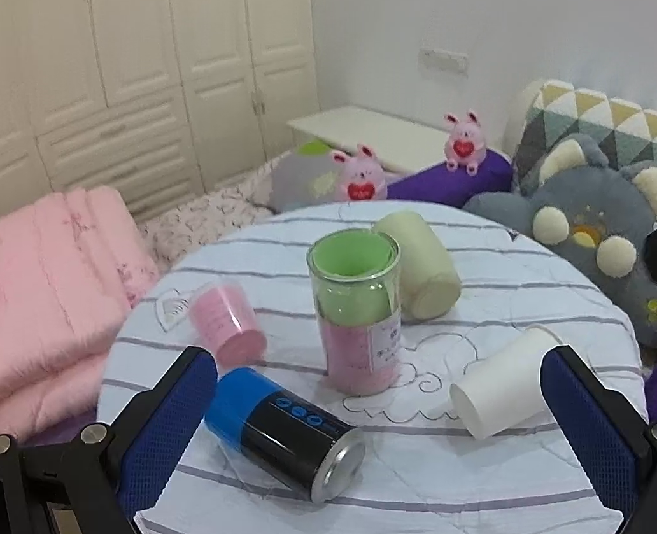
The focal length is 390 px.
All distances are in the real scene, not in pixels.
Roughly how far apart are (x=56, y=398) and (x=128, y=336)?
45.6 centimetres

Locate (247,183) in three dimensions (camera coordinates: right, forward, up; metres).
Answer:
(-0.363, 1.680, 0.361)

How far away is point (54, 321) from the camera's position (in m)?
0.695

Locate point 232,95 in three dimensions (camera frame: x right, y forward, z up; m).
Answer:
(-0.529, 1.887, 0.885)

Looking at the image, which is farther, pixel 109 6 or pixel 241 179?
pixel 241 179

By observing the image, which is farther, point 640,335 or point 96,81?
point 96,81

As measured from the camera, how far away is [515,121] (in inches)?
39.11

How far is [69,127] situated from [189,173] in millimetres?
710

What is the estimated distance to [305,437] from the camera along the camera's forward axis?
9.39 inches

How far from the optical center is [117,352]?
0.390m

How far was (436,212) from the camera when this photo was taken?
551 millimetres

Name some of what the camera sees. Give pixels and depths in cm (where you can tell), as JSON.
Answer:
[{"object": "pale green cup", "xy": [420, 264], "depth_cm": 37.1}, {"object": "clear jar", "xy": [360, 312]}, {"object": "pink quilt", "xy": [3, 328]}, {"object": "pink cup", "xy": [226, 321], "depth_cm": 34.5}, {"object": "round striped table", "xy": [385, 531], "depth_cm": 22.6}, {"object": "white paper cup", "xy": [503, 383], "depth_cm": 25.4}]

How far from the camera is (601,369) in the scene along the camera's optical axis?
11.61 inches

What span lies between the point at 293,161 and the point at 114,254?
2.417ft

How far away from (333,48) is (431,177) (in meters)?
1.341

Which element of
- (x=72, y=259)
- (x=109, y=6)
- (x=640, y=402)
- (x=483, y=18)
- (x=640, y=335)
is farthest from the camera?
(x=109, y=6)

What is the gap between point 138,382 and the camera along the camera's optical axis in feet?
1.160

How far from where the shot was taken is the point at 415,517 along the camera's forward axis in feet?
0.759
